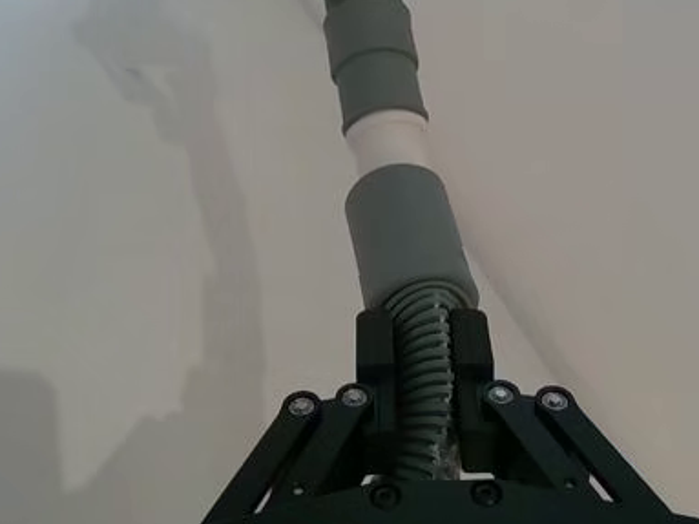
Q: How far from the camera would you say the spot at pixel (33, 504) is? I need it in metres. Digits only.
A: 0.222
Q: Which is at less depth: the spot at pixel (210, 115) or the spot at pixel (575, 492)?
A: spot at pixel (575, 492)
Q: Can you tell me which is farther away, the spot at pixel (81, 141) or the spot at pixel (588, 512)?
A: spot at pixel (81, 141)
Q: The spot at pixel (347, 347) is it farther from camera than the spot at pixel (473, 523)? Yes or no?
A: Yes.
